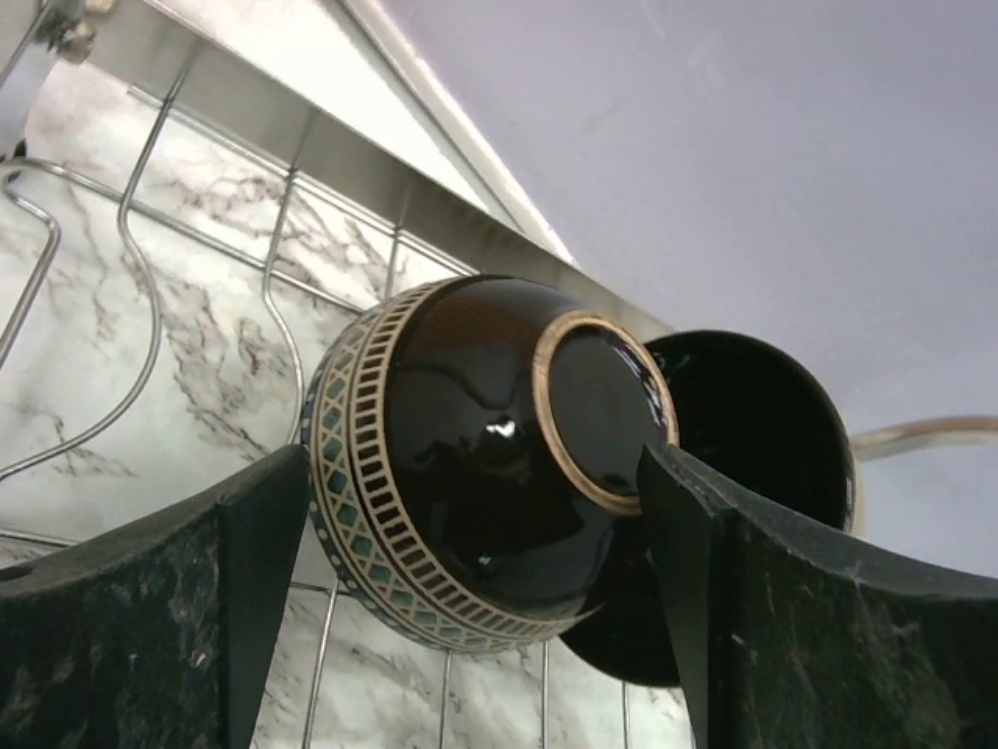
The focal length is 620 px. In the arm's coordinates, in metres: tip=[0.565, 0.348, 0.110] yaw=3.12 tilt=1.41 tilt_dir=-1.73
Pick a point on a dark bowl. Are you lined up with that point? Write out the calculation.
Dark bowl: pixel (757, 417)
Spot straight below the gripper: (473, 452)
Offset right in the image ≈ 0.086 m
Offset up in the image ≈ 0.023 m
Image right, in the arm's axes = (cos(yaw), sin(yaw)) = (cos(3.12), sin(3.12)) = (-1.000, 0.022)
Image up, in the arm's axes = (-sin(yaw), cos(yaw)) = (-0.022, -1.000)
Move = offset right × image right + offset up × image up = 0.086 × (-1.000, 0.022) + 0.023 × (-0.022, -1.000) = (-0.087, -0.021) m
Target = tip + move = (0.565, 0.348) + (-0.087, -0.021) = (0.478, 0.327) m
Distance to move = √((-0.087)² + (-0.021)²) = 0.089 m
Lined up (within 0.02 m)? 0.089 ≥ 0.02, so no
